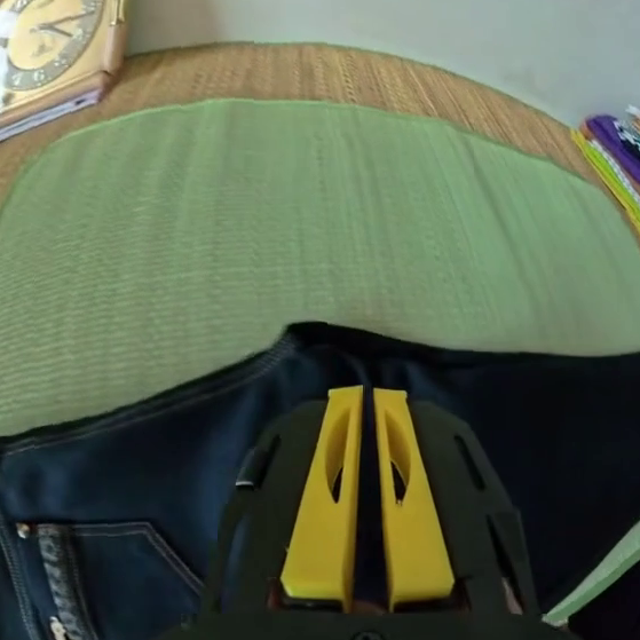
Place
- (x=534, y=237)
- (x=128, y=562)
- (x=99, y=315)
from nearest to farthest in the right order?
1. (x=128, y=562)
2. (x=99, y=315)
3. (x=534, y=237)

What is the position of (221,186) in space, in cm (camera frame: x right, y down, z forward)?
(-12.5, -17.2, 39.5)

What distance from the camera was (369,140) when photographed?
18.71 inches

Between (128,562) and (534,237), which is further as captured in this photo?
(534,237)

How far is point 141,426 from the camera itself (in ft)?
0.763

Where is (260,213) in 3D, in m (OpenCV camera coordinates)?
(-0.072, -0.128, 0.382)

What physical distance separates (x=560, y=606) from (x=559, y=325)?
14.67 inches

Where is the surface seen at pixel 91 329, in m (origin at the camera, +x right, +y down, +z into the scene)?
(-0.241, -0.005, 0.300)

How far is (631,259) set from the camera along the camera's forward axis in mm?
522

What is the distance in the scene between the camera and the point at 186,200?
1.244 feet

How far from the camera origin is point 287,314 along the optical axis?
13.01 inches

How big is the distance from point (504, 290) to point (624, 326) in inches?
11.59

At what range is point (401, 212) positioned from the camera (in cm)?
41.4

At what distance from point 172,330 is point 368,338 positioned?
0.193 m

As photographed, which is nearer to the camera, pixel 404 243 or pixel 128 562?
pixel 128 562

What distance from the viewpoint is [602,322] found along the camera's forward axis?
403 mm

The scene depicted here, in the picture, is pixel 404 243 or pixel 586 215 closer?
pixel 404 243

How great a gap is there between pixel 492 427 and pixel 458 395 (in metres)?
0.050

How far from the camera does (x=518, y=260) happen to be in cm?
41.5

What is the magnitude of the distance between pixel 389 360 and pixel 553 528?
0.263m

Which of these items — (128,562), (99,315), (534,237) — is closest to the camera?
(128,562)

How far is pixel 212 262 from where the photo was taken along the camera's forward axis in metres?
0.346

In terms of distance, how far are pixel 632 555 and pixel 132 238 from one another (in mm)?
782
